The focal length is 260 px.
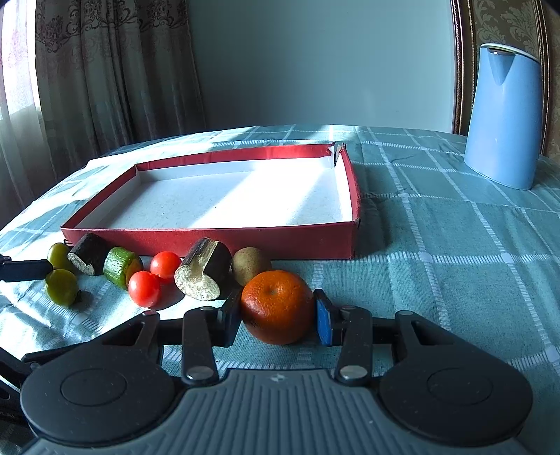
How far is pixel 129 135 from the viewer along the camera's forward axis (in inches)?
37.23

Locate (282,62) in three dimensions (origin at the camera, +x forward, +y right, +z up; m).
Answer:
(0.966, 0.019, 0.750)

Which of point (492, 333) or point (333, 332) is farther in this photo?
point (492, 333)

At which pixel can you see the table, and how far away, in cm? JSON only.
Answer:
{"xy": [438, 245], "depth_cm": 19.8}

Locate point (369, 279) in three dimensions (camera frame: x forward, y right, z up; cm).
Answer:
(18.0, 6.7, -3.3)

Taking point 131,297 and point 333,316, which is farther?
point 131,297

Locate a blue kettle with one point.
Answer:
(504, 119)

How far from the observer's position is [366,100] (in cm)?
91.8

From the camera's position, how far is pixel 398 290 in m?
0.17

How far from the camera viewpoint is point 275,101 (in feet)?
3.58

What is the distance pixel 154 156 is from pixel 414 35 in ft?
3.20

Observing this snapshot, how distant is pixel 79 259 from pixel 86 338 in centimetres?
8.0

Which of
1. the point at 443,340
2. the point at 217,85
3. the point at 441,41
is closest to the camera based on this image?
the point at 443,340

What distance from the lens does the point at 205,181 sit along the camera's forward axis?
34.8 centimetres

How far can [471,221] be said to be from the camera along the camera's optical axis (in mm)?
219

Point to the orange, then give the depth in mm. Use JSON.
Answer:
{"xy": [277, 306], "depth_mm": 118}

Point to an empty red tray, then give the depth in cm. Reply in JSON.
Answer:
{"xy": [210, 233], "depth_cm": 19.5}

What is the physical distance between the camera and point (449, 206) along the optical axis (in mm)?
246

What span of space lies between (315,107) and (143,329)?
1140 millimetres

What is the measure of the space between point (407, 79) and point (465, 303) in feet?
3.19

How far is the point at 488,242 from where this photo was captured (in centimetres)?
19.0
